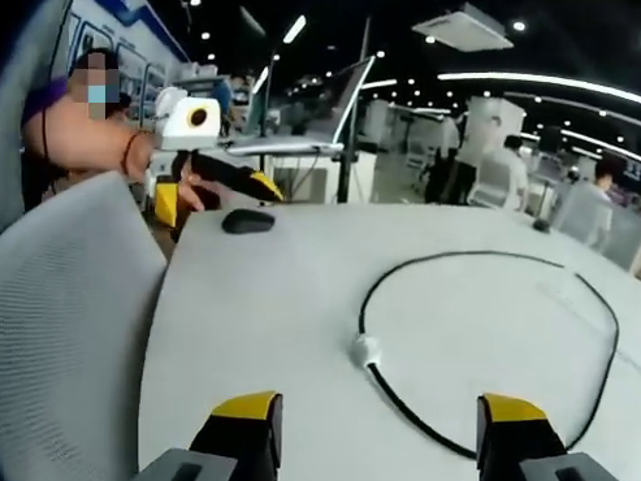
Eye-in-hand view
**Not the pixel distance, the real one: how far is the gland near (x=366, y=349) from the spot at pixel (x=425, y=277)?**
roughly 19.6 centimetres

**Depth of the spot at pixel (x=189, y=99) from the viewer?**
About 25.4 centimetres.

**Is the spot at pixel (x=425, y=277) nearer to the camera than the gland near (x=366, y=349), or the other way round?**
That's the gland near (x=366, y=349).

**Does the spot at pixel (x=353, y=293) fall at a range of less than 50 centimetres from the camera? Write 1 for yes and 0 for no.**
1

